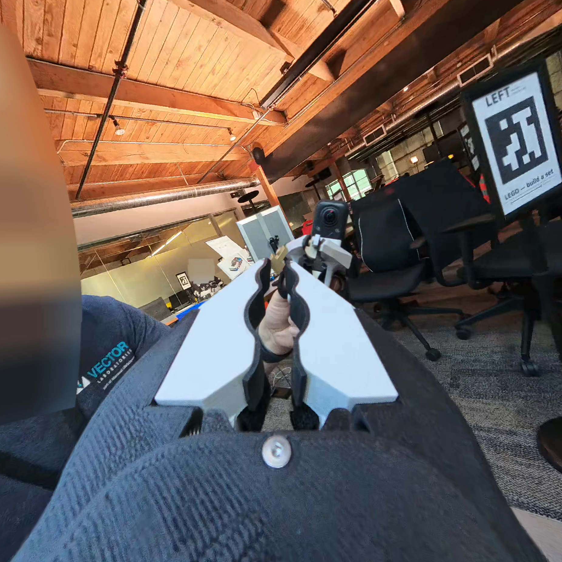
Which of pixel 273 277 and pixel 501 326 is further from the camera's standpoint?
pixel 501 326

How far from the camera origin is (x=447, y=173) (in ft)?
4.674

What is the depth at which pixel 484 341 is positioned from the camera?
4.344ft

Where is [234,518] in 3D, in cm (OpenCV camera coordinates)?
(-0.8, 4.1, 4.2)

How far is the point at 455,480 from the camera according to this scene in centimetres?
4.9

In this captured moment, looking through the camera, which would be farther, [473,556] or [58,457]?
[58,457]

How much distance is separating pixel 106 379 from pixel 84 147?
4692 millimetres

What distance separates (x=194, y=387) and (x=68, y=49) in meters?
3.830

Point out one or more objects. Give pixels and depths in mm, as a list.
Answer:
- framed marker sign (519, 139): 559 mm

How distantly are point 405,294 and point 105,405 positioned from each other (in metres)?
1.475

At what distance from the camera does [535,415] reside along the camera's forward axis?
0.883 metres

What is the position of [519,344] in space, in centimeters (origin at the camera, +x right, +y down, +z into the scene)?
(118.6, 31.5, 120.5)

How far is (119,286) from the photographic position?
4.650m

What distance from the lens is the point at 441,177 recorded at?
1.414 meters

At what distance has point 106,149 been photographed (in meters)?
3.804

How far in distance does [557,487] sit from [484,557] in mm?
1137

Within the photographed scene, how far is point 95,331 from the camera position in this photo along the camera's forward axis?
351mm

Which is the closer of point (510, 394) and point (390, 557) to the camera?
point (390, 557)
